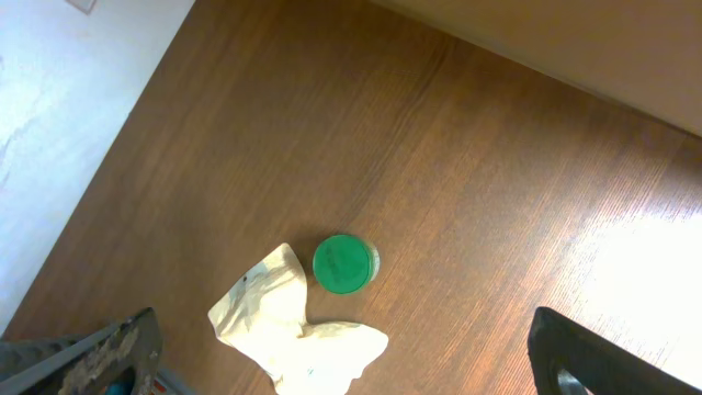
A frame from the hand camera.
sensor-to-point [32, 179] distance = 506 millimetres
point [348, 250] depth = 396 millimetres
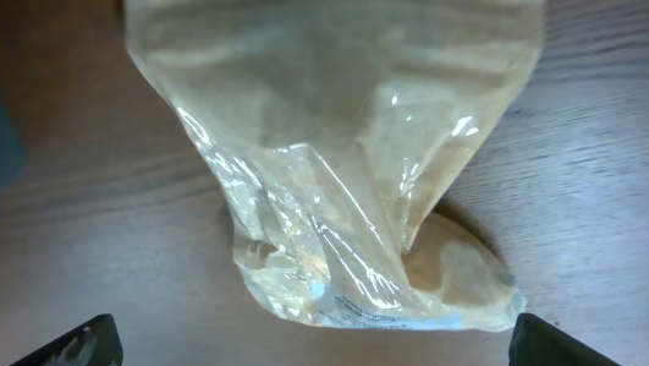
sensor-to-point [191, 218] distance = 223 millimetres
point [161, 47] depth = 149 millimetres
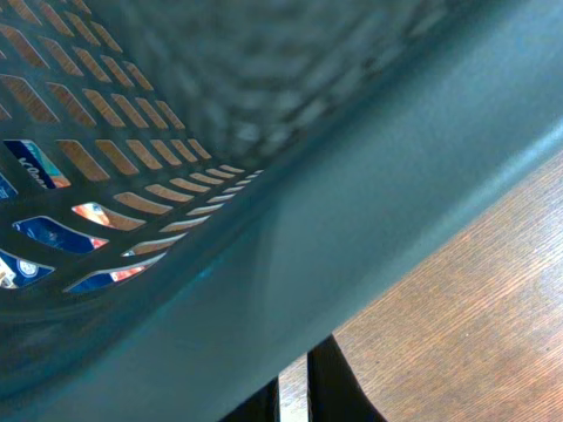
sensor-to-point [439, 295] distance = 310 millimetres
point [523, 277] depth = 296 millimetres
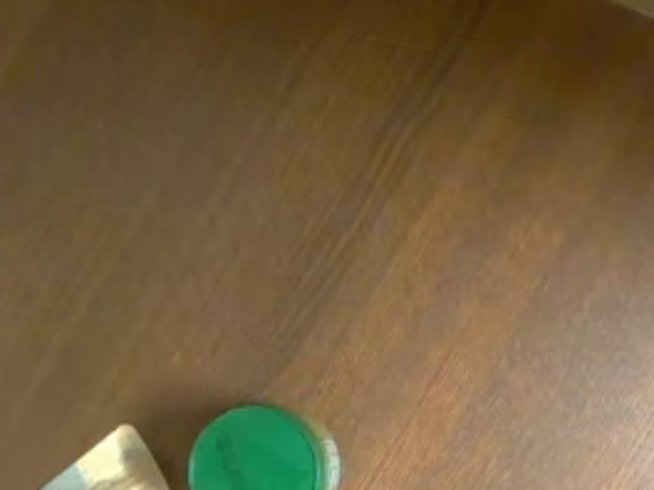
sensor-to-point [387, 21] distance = 517 millimetres
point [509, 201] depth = 482 millimetres
